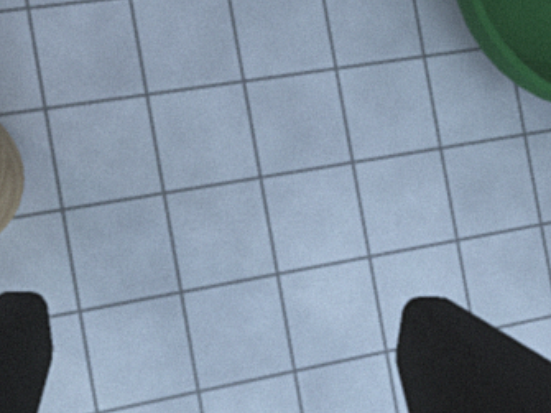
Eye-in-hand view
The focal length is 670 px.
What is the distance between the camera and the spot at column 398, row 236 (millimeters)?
approx. 246 millimeters
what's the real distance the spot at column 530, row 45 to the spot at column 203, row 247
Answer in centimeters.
approx. 14.4 centimeters
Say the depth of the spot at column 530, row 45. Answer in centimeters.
approx. 25.9 centimeters
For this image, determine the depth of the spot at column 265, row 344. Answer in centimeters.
approx. 23.2 centimeters
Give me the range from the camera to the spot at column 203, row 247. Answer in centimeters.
approx. 22.9 centimeters
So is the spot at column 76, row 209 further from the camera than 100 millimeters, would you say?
yep
